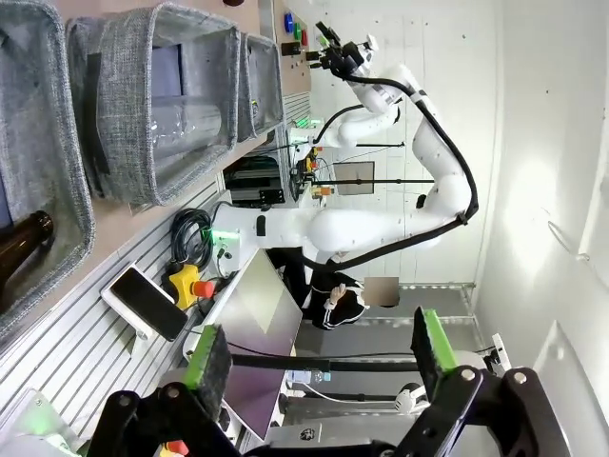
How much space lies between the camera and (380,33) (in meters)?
2.95

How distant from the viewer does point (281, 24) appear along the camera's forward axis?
1.63 m

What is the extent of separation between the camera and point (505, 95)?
281.2cm

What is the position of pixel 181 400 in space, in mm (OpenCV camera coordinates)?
(-37, 50, 91)

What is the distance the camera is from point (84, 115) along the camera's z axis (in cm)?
28.3

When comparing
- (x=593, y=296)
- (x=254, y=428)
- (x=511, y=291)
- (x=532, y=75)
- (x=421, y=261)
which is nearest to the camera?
(x=254, y=428)

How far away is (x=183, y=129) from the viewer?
434mm

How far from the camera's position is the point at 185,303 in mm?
711

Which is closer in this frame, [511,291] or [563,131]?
[563,131]

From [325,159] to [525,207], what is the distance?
6.009 ft

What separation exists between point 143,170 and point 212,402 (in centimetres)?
26.9

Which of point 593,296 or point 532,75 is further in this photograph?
point 532,75

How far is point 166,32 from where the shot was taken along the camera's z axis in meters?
0.35

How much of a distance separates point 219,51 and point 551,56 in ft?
8.55

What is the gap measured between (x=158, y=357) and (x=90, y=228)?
1.674ft

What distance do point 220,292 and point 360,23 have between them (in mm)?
3127

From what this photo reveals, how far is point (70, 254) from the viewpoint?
0.24m

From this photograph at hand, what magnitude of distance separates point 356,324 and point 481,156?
2.22 m

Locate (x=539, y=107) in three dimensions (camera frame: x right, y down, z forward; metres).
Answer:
(1.884, -1.032, 2.188)

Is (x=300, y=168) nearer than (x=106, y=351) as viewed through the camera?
No

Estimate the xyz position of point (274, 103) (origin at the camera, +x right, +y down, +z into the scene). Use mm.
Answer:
(-82, -344, 853)

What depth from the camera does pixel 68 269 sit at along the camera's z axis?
22.3 cm

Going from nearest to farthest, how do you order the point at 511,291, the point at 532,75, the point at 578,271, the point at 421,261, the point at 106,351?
the point at 106,351 < the point at 578,271 < the point at 532,75 < the point at 511,291 < the point at 421,261
